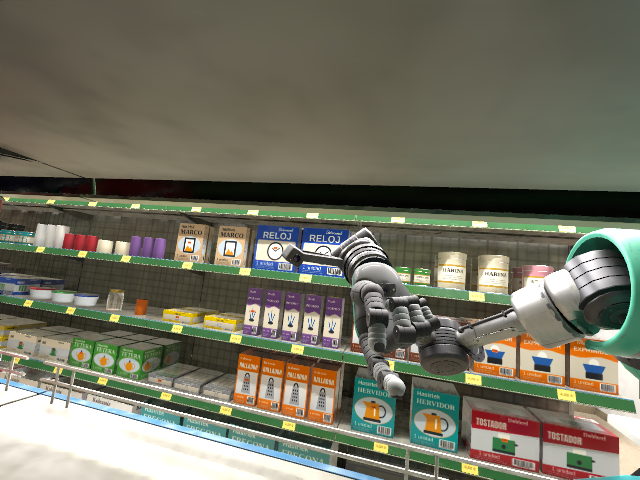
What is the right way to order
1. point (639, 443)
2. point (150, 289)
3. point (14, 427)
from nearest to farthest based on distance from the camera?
point (14, 427) < point (639, 443) < point (150, 289)

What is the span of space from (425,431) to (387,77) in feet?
5.093

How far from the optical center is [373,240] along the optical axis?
0.450 m

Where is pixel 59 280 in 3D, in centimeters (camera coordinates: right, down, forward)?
(-196.4, 30.5, 229.4)

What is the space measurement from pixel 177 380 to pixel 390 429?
1112 mm

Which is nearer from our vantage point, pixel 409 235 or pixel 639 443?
pixel 639 443

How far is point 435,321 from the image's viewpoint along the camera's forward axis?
298 millimetres

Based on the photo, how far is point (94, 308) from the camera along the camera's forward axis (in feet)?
6.093

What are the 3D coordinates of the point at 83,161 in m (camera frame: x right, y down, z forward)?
(-0.223, -0.074, 0.288)

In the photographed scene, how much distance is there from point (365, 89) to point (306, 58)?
3.0 cm

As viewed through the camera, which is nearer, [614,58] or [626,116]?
[614,58]

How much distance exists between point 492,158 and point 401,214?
0.088 metres

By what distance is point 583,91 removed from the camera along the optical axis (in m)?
0.123

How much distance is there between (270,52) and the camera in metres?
0.120

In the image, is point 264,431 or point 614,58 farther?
point 264,431

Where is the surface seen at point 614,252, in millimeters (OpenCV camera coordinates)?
(451, 19, 466)

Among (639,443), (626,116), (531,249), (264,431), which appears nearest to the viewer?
(626,116)

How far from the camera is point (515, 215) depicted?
23.6cm

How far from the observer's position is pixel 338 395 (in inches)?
60.60

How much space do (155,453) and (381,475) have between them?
162.4 cm

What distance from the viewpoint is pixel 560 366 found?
4.038 feet

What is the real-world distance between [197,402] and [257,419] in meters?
0.335

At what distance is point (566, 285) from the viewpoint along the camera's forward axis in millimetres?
473
